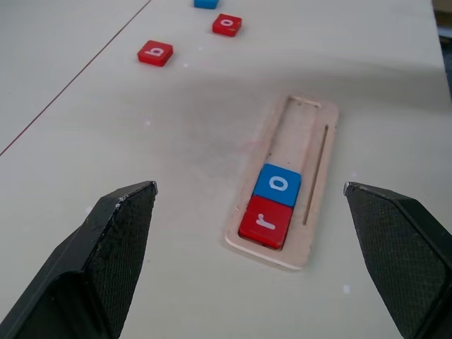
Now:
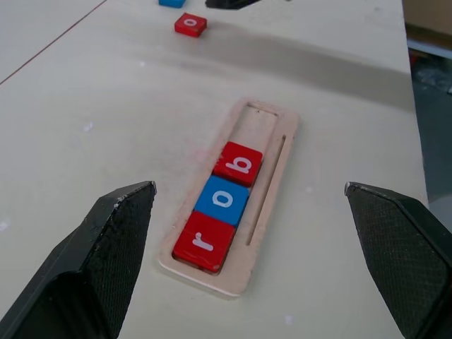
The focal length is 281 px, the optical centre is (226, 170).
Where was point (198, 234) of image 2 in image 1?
[261, 215]
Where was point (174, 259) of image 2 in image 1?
[240, 237]
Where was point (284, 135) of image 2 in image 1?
[326, 124]
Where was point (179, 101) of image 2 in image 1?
[225, 97]
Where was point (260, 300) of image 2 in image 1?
[320, 272]
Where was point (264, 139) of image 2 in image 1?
[308, 129]
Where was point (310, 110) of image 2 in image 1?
[348, 101]
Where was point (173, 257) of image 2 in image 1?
[239, 235]
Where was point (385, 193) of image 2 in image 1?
on the gripper
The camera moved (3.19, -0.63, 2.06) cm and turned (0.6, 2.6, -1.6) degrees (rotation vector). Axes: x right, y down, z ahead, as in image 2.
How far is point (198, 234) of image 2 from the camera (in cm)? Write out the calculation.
Match in image 1: (261, 215)
Lens distortion: small
Corrected for the turn = (261, 215) rotated by (-0.6, -2.6, 1.6) degrees = (247, 219)
Parallax in x = 247 - 198 = 49 px
Pixels from centre = 247 - 226 = 21 px
Depth = (focal length * move right - pixels from centre * move ahead) / parallax = (281 * 3.19 - 21 * 2.06) / 49 = (896.39 - 43.26) / 49 = 853.13 / 49 = 17.4 cm
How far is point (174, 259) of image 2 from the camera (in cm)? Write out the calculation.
Match in image 1: (240, 237)
Lens distortion: small
Corrected for the turn = (240, 237) rotated by (-0.6, -2.6, 1.6) degrees = (225, 240)
Parallax in x = 225 - 174 = 51 px
Pixels from centre = 225 - 226 = -1 px
Depth = (focal length * move right - pixels from centre * move ahead) / parallax = (281 * 3.19 - (-1) * 2.06) / 51 = (896.39 - (-2.06)) / 51 = 898.45 / 51 = 17.6 cm
